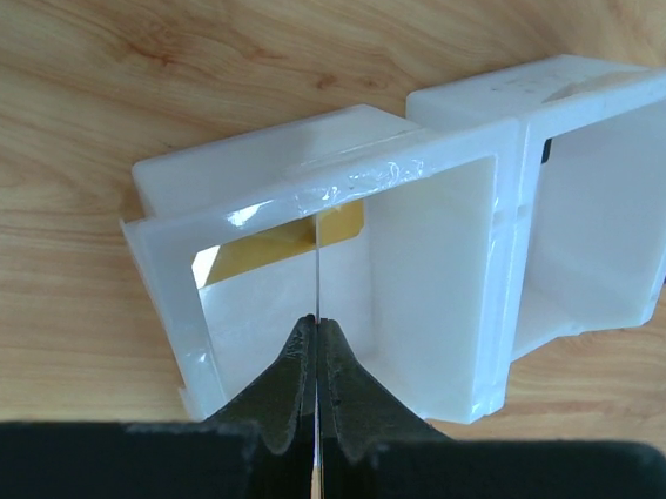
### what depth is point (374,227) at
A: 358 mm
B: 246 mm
B

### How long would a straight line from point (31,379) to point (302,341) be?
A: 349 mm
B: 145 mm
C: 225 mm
B

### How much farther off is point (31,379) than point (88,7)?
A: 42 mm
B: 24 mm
A

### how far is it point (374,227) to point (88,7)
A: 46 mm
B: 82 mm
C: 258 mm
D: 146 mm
D

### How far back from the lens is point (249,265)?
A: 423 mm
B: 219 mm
B

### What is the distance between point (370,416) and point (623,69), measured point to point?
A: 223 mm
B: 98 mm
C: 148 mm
A

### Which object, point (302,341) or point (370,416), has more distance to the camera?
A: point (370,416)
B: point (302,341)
B

